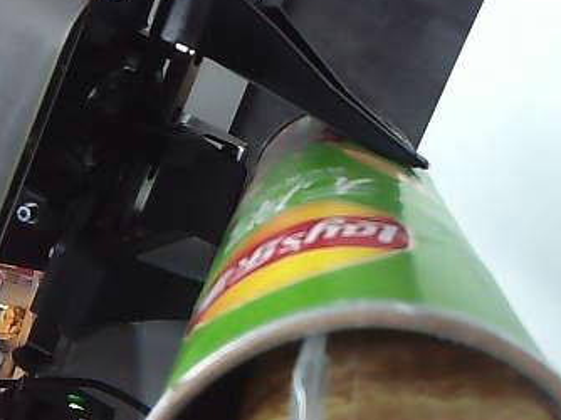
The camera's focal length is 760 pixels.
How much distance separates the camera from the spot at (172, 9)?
8.9 inches

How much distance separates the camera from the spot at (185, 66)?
9.5 inches

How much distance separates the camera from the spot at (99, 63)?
9.2 inches

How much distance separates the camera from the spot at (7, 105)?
6.5 inches

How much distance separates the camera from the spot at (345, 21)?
114.5 inches

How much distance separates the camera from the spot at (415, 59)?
88.9 inches

